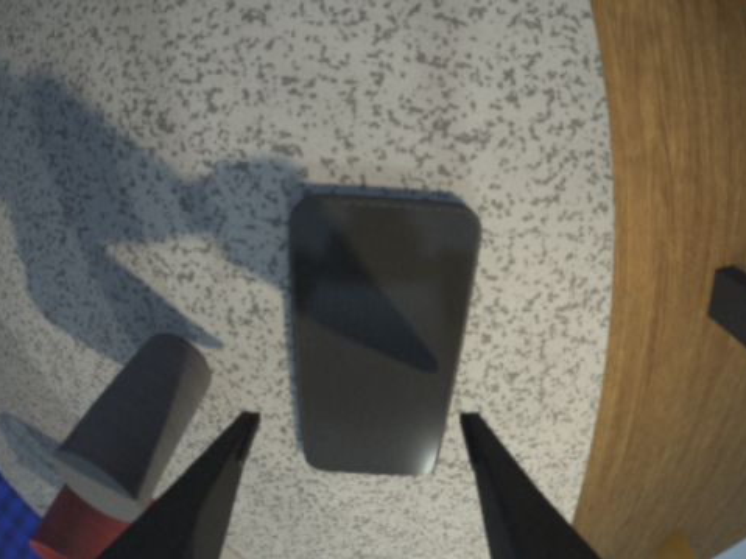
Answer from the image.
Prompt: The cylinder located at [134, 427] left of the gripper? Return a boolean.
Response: true

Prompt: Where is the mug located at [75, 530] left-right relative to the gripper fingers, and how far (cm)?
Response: left by 19.7 cm

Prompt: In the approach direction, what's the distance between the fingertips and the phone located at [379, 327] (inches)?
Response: 0.7 in

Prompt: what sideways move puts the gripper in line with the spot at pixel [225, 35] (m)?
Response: left by 0.047 m

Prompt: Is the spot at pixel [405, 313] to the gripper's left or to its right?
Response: right

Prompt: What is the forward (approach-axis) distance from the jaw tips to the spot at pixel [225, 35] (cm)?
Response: 2.1 cm

